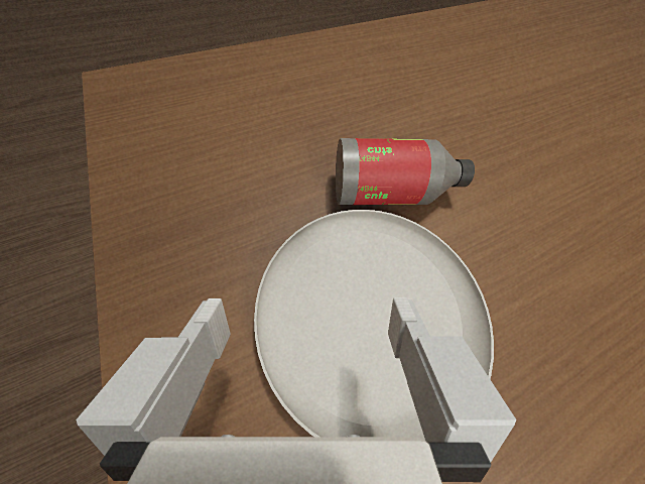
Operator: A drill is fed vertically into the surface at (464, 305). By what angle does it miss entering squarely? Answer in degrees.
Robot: 36°.
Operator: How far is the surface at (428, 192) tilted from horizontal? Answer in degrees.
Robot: 76°.
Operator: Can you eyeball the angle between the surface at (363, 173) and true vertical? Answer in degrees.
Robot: 45°.
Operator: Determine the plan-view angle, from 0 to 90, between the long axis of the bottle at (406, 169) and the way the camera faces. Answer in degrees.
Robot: 83°.
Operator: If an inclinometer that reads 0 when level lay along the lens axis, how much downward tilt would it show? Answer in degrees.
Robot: 63°.
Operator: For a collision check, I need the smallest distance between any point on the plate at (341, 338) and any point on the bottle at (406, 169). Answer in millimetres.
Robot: 8 mm.
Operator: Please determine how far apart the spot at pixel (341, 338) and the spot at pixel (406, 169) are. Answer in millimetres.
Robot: 167 mm.
